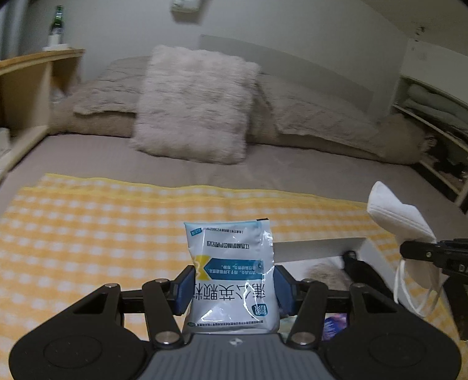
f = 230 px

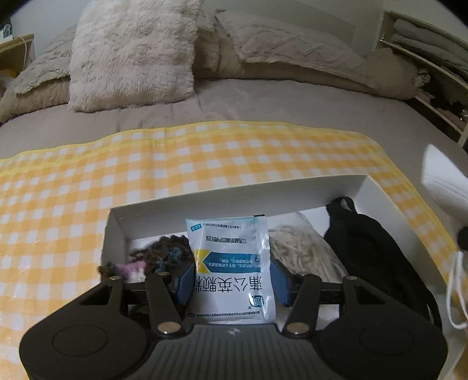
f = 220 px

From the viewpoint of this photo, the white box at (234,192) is 21.6 cm away.
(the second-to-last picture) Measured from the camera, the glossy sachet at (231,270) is 13.7 cm away.
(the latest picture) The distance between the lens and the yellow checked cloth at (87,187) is 26.0 cm.
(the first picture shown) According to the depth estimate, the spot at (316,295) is 8.4 cm from the camera.
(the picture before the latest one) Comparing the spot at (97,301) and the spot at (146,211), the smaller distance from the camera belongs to the spot at (97,301).
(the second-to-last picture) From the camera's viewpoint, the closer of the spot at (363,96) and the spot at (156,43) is the spot at (156,43).
